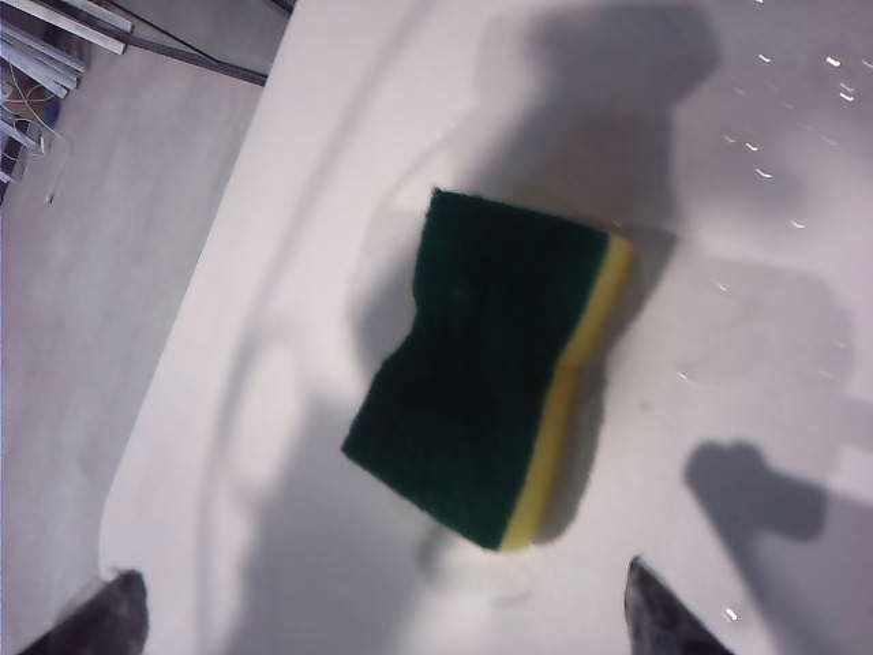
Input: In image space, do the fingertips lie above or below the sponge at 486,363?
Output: Below
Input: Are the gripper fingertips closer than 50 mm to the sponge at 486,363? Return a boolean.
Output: False
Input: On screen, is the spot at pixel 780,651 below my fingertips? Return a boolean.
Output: True
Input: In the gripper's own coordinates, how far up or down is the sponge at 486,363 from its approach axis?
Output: Down by 34 mm
